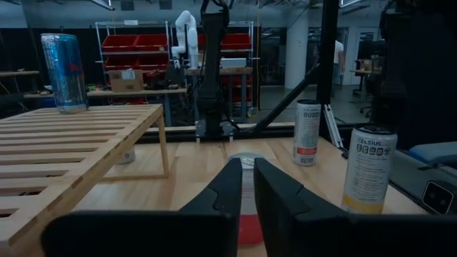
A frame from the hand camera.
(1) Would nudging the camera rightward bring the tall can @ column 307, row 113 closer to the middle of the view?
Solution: yes
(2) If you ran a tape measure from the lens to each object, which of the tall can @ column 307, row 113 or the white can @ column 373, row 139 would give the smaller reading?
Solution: the white can
